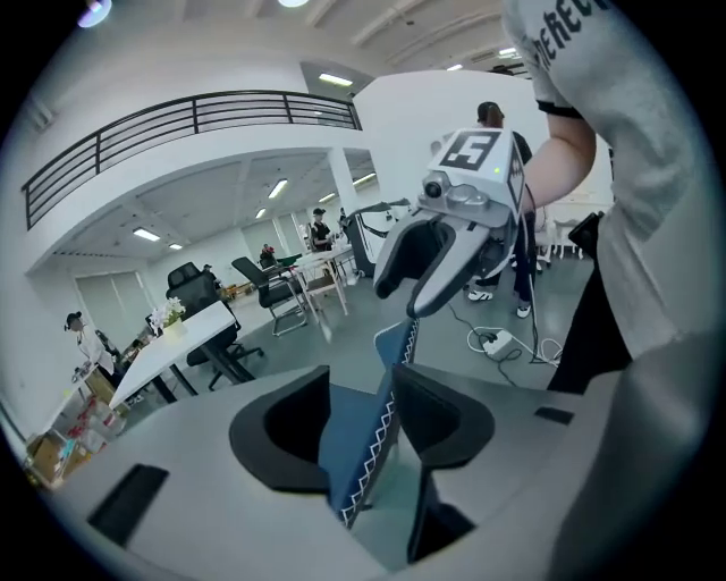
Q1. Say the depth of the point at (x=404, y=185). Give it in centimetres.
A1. 294.4 centimetres.

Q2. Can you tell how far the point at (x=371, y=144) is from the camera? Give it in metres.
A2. 3.036 metres.

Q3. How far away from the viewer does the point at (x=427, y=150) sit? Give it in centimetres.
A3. 232.5 centimetres.

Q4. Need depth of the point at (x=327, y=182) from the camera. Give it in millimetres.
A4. 4876 millimetres.

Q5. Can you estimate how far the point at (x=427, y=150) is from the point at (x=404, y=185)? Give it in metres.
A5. 0.770 metres.

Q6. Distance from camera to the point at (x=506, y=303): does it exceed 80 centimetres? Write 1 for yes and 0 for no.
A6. 1

